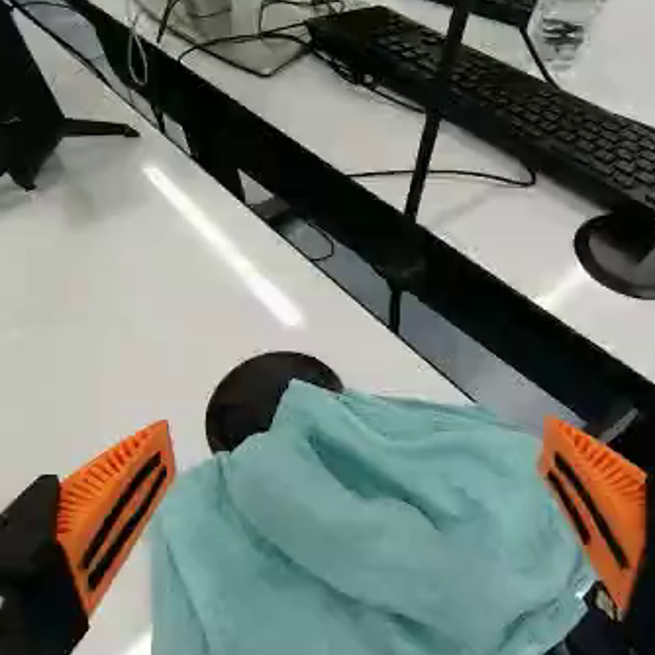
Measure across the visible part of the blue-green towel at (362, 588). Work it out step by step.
Physical size ~ 20.9 cm
Edges: (154, 577), (579, 600)
Size in pixels = sqrt((579 - 154)**2 + (600 - 577)**2) = 426 px
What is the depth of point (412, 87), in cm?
47.3
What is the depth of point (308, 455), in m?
0.227
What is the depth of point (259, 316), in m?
0.339
